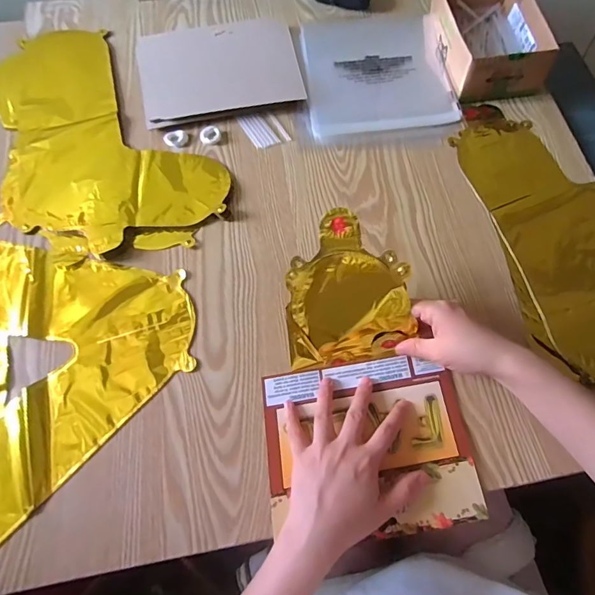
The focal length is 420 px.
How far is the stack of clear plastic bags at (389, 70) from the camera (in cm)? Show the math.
Opposite edges: (305, 87), (446, 71)
True size ~ 20.4 cm
Apparent size = sqrt((446 - 305)**2 + (87 - 71)**2) = 142 px
Distance from the camera = focal length * true size / apparent size = 420 * 20.4 / 142 = 60.3 cm
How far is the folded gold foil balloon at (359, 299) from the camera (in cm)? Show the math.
Opposite edges: (347, 208), (347, 364)
True size ~ 15.5 cm
Apparent size = 364 - 208 = 156 px
Distance from the camera = focal length * true size / apparent size = 420 * 15.5 / 156 = 41.7 cm
